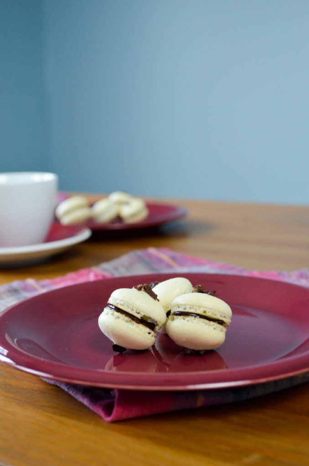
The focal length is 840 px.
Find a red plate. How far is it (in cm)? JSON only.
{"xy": [150, 221], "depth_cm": 101.5}
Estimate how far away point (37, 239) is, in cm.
89.6
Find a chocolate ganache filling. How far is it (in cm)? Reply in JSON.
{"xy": [199, 316], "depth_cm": 51.0}
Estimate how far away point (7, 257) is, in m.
0.821
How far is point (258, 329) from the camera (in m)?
0.553
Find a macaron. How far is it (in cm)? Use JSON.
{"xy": [132, 318], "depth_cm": 50.8}
